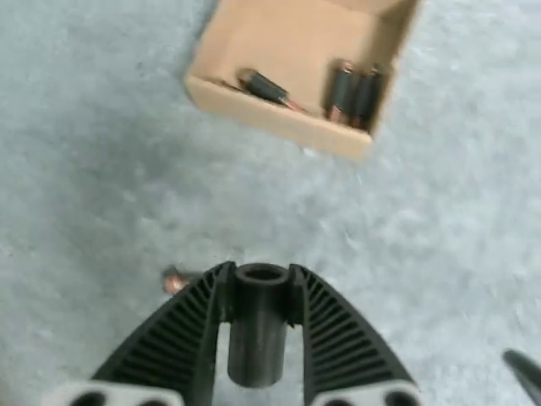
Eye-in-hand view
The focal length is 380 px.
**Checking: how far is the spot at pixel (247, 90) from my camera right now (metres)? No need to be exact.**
0.34m, roughly.

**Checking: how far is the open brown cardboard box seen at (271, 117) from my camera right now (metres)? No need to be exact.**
0.30m, roughly.

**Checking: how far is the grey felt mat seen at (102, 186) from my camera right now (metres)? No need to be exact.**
0.32m, roughly.

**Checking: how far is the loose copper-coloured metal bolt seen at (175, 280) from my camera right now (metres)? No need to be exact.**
0.29m, roughly.

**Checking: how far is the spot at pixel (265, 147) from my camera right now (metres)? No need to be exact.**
0.33m, roughly.

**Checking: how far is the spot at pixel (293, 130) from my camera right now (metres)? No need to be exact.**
0.31m, roughly.

